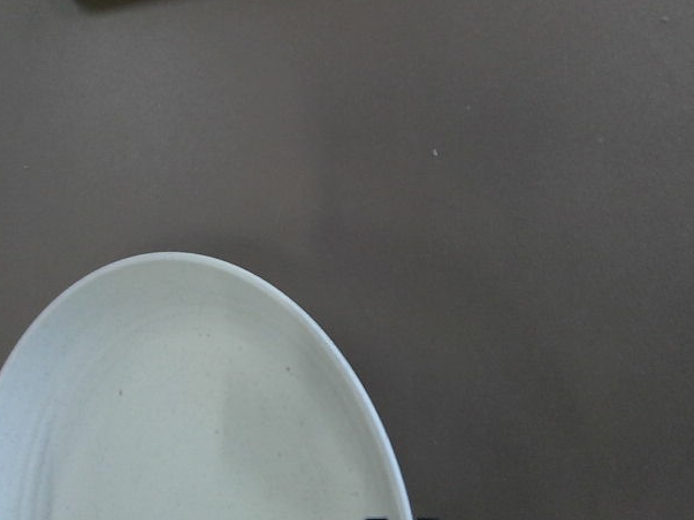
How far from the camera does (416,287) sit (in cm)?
18.8

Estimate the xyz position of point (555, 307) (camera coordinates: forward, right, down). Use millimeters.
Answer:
(170, 67, 15)

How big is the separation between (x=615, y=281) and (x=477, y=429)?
0.064 m

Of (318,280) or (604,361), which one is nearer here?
(604,361)

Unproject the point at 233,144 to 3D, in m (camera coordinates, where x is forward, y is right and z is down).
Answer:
(0.233, -0.050, -0.051)

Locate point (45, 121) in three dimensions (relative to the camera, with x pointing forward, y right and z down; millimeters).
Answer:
(286, -162, -74)

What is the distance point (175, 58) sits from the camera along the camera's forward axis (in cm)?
25.7

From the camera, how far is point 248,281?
0.201m

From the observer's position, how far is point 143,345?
0.729 feet

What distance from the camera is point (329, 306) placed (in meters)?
0.200

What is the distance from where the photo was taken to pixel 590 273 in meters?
0.167

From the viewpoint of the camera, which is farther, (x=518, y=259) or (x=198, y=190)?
(x=198, y=190)

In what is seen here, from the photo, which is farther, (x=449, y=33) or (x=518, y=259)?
(x=449, y=33)

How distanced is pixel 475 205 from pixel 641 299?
60 millimetres

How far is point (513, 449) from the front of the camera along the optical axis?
16.6 cm

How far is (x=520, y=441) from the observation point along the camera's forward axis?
16.6 centimetres

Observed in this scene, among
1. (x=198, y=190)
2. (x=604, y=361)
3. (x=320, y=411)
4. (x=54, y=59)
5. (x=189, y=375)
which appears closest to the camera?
(x=604, y=361)

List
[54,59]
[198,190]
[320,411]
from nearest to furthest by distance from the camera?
[320,411], [198,190], [54,59]

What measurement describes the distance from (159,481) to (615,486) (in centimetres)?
16.5

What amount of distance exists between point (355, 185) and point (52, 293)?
6.35 inches

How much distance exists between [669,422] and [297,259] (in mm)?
135

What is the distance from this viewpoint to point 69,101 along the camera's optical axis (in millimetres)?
281

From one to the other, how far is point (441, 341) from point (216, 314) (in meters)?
0.087
